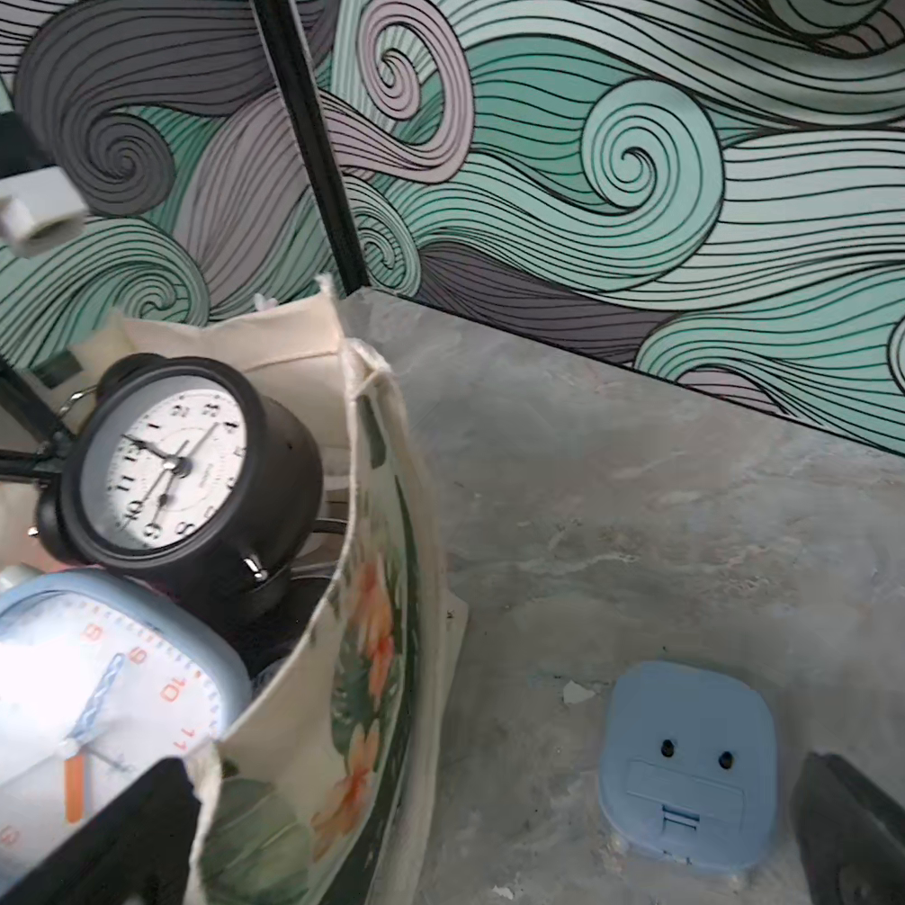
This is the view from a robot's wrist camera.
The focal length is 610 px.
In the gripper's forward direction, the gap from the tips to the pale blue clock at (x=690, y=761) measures 15.8cm.
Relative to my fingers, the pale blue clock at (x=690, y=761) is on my right.
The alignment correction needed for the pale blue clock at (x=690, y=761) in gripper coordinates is 10.8cm right and 19.7cm down.
